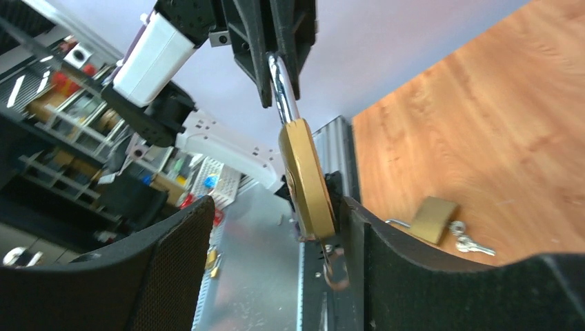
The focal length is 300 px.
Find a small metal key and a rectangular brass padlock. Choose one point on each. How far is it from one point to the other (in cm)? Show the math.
Small metal key: pixel (465, 245), depth ≈ 38.8 cm
Rectangular brass padlock: pixel (435, 212), depth ≈ 43.2 cm
Offset in the image plane ≈ 4.2 cm
Depth offset = 43.2 - 38.8 = 4.4 cm
Distance = √(offset in the image plane² + depth offset²) = √(4.2² + 4.4²) = 6.1 cm
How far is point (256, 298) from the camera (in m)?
0.63
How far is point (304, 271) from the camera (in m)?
0.57
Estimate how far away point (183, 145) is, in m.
0.50
